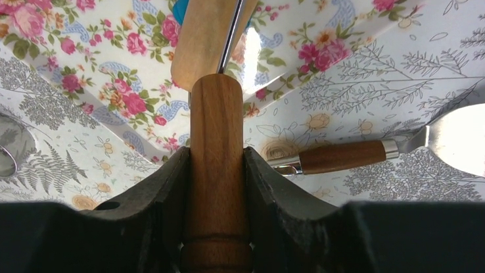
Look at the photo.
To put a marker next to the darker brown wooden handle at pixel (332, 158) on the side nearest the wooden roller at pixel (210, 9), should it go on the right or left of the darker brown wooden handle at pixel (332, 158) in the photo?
Left
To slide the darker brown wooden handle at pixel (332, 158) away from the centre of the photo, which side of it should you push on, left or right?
Left
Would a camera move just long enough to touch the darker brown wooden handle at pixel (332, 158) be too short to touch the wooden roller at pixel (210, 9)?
No
